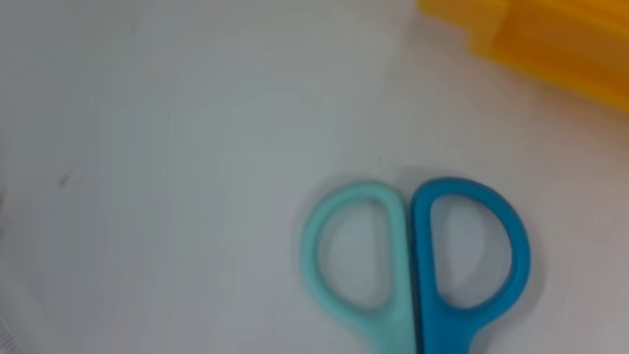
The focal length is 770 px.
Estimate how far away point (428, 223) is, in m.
0.185
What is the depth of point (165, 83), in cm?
20.3
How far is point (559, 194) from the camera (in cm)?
18.9
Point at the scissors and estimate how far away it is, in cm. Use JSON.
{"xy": [422, 343], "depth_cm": 17.9}
